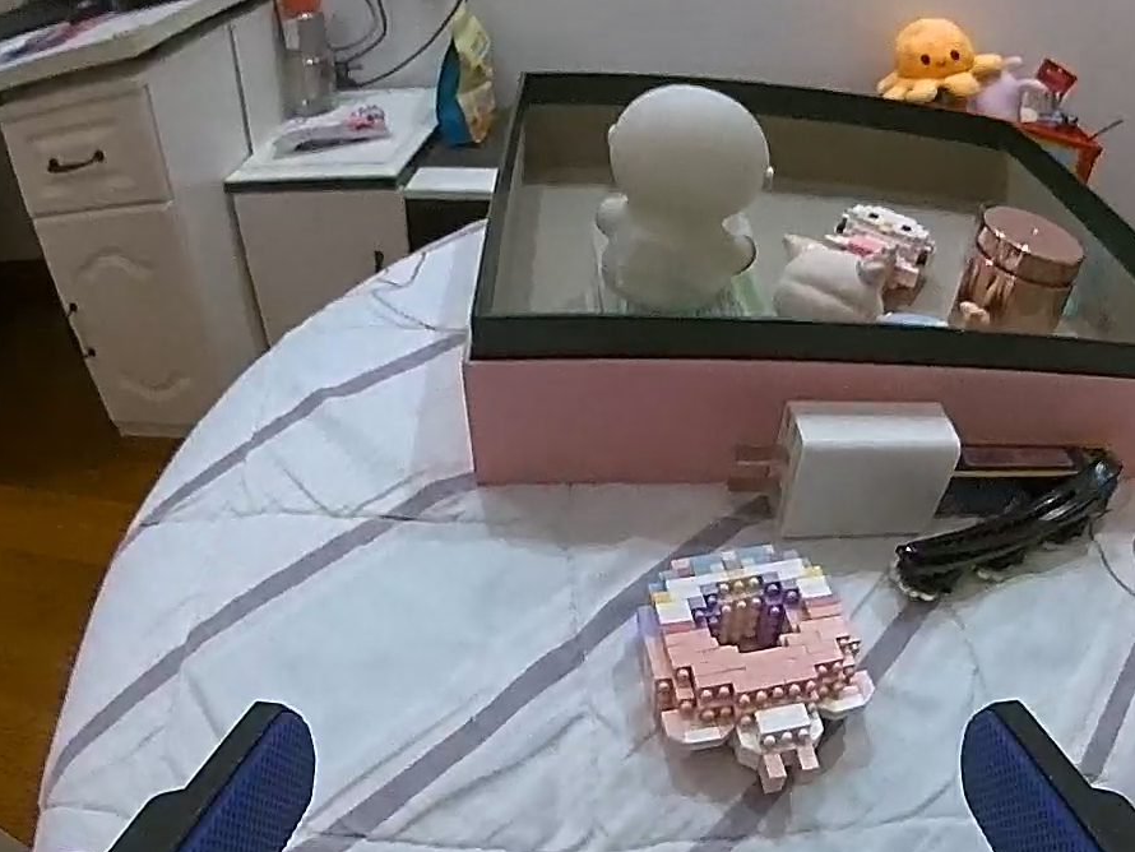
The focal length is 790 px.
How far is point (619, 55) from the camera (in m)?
1.249
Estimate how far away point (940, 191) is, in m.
0.402
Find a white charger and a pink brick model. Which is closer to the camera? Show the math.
White charger: at (860, 468), depth ≈ 21.3 cm
Pink brick model: at (750, 665), depth ≈ 17.1 cm
Compare the depths: 17.1 < 21.3
Closer: pink brick model
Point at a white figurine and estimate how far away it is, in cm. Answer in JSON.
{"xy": [682, 190], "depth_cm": 21.3}
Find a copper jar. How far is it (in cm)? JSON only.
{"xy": [1018, 267], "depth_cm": 26.6}
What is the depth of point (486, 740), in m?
0.175
